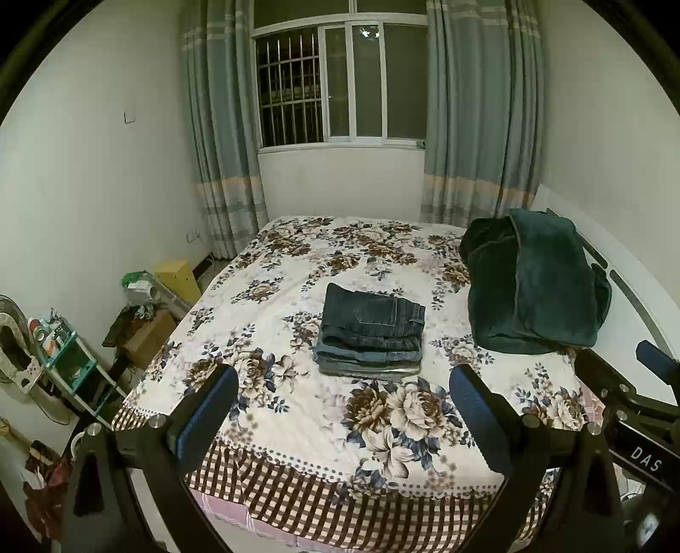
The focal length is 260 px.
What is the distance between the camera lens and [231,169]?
1.342 m

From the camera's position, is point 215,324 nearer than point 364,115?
Yes

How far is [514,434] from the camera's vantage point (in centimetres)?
6.9

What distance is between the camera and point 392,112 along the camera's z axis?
45.90 inches

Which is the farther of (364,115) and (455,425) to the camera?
(364,115)

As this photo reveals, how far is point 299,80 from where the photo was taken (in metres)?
1.193

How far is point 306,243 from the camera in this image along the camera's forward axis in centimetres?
112.5

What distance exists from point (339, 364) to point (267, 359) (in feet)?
0.662

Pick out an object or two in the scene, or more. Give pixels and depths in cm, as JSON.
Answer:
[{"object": "dark green blanket", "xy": [536, 285], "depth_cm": 57.2}, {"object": "floral bed sheet", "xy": [298, 272], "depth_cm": 95.1}]

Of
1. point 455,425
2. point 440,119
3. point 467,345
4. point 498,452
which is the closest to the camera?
point 498,452

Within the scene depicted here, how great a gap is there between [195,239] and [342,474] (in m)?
1.680

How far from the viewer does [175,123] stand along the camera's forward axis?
1098 mm

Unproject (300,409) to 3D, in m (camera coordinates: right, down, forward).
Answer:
(-0.091, 0.265, 0.524)

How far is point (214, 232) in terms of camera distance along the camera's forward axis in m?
1.622

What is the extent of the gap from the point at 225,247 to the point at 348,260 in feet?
3.625

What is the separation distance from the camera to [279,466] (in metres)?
0.414

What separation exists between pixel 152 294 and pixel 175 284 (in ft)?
0.644

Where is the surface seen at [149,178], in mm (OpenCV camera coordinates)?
(-1070, -610, 1058)
